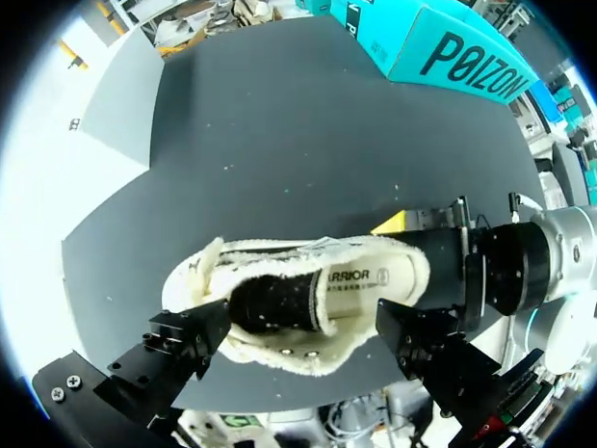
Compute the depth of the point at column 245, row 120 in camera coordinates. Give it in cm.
22.9 cm.
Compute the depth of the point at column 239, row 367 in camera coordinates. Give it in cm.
19.3 cm.
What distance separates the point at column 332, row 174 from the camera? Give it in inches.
8.5 in.
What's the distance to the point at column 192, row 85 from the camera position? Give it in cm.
24.2 cm.
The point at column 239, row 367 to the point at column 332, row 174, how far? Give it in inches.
9.9 in.
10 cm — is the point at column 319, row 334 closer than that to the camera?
No.
